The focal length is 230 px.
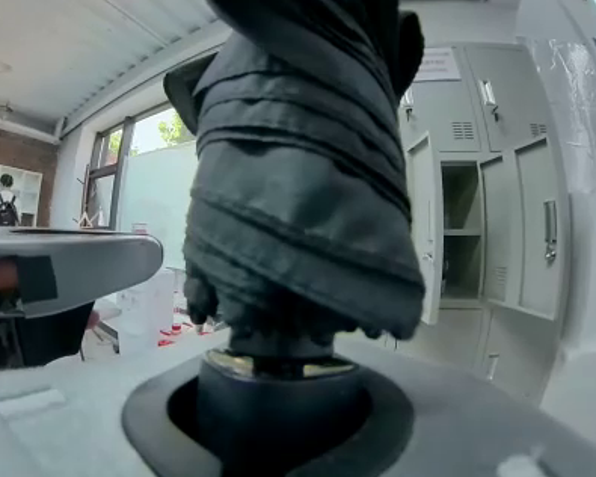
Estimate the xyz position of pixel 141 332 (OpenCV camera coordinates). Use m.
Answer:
(-1.008, 0.639, 1.256)

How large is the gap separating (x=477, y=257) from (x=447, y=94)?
544mm

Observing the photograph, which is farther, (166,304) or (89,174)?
(89,174)

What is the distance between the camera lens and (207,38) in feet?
4.628

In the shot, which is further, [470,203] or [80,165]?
[80,165]

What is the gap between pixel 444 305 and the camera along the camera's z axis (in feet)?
2.151

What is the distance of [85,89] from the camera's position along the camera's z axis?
185.4cm

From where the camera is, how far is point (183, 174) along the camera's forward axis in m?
1.957

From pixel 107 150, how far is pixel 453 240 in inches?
153.92

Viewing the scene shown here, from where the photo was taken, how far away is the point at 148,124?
7.269ft

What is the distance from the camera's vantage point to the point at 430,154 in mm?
462

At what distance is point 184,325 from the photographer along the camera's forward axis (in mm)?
1425

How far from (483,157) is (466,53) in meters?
0.419

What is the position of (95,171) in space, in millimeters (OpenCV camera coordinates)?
(-2956, -933, 2532)

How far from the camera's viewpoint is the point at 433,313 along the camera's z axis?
0.436 meters

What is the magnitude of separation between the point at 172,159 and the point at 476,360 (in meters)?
2.608

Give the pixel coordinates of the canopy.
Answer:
(305, 181)

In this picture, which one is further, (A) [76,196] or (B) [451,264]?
(A) [76,196]
